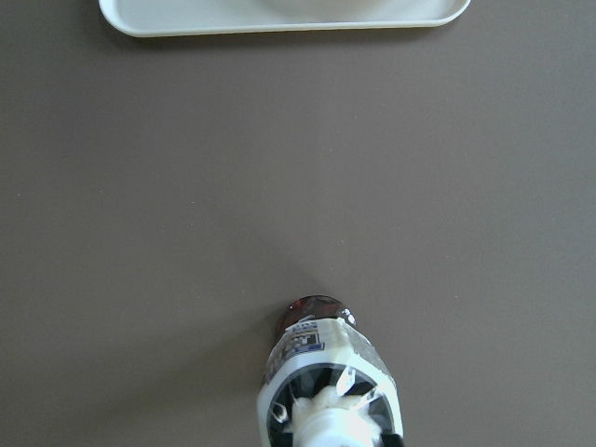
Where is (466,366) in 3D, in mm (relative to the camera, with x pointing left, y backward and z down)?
(-136, -350, 117)

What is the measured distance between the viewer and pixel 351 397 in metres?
0.168

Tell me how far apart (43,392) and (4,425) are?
0.140 ft

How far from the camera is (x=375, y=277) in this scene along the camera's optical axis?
35.3cm

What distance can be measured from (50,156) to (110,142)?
0.051 meters

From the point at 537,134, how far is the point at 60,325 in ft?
1.393

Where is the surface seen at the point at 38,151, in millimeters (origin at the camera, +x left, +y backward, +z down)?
(218, -360, -59)

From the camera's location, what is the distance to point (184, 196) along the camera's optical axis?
0.358m

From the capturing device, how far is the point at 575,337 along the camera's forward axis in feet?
1.147

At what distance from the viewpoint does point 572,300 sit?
1.151 feet

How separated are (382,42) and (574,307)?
0.885 feet

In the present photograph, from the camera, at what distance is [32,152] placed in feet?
1.182

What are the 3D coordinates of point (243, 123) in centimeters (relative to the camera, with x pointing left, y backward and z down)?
(4.6, -35.9, -8.2)

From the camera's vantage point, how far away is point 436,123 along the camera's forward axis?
1.173ft

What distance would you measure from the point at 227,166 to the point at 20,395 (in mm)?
255

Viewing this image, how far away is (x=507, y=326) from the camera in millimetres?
351

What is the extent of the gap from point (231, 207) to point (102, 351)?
15.9cm

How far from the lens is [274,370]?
19.4cm
